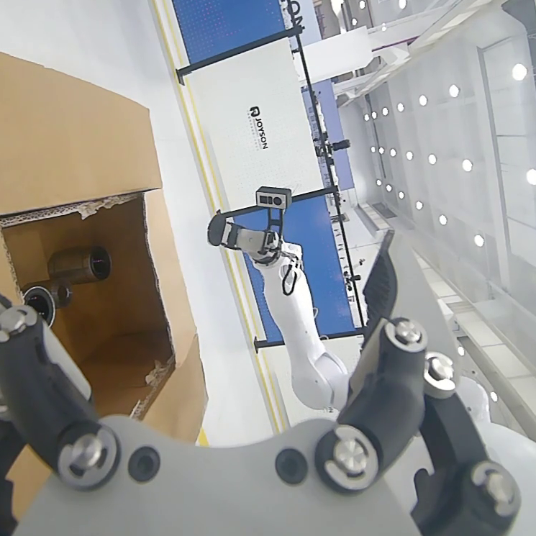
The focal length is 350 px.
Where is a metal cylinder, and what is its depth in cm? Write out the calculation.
Pixel: (75, 264)
Endpoints: (48, 267), (110, 263)
Size in pixels = √((110 − 48)² + (267 − 263)²) = 62 px
Physical size ≈ 8.1 cm
Depth = focal length × physical size ÷ size in pixels = 350 × 8.1 ÷ 62 = 45.7 cm
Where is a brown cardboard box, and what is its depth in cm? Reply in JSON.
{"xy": [65, 148], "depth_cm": 30.6}
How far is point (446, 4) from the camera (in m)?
4.80
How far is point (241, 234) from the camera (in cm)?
66.4
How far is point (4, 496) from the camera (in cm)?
7.3
